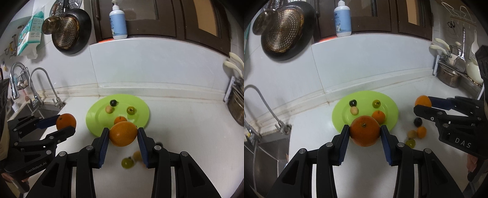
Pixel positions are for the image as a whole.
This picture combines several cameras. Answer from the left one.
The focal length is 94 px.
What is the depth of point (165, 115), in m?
0.303
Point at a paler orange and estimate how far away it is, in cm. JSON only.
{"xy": [123, 133], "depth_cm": 10.5}
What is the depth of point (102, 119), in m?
0.317
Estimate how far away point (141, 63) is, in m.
0.332
